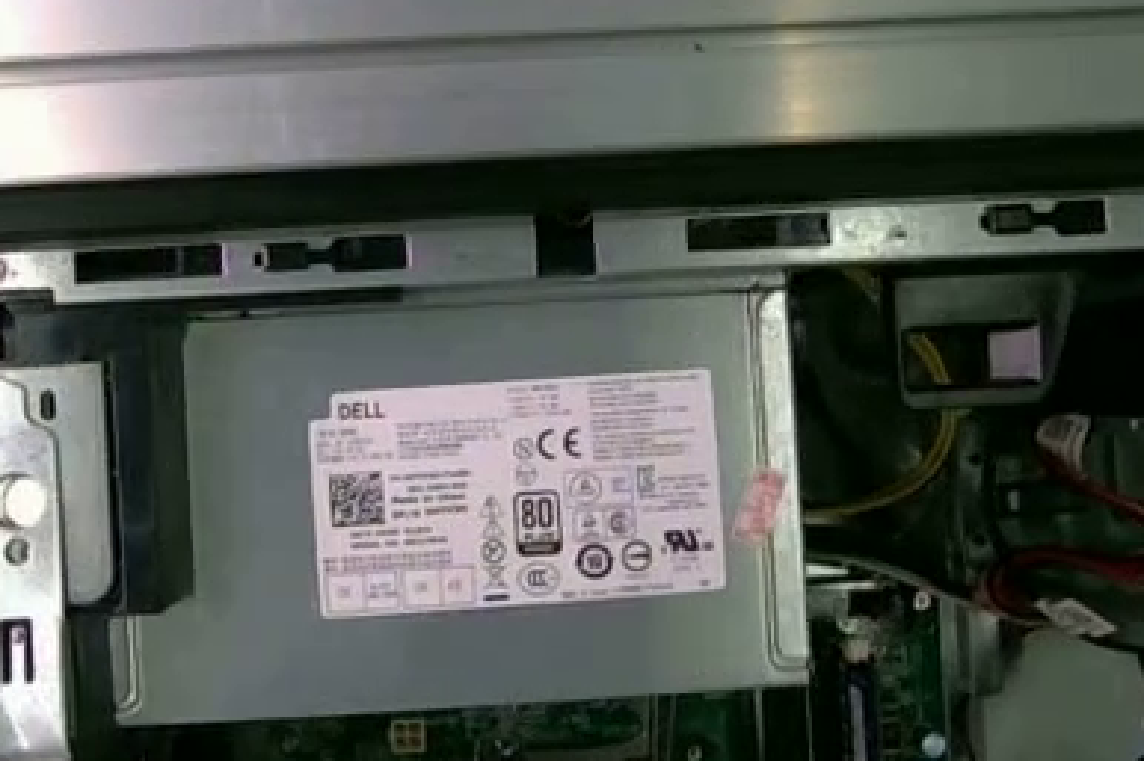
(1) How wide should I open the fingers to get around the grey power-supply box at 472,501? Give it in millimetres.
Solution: 76 millimetres
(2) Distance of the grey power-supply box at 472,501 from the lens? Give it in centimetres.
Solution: 22.3 centimetres
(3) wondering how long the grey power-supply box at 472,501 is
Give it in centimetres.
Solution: 11.5 centimetres
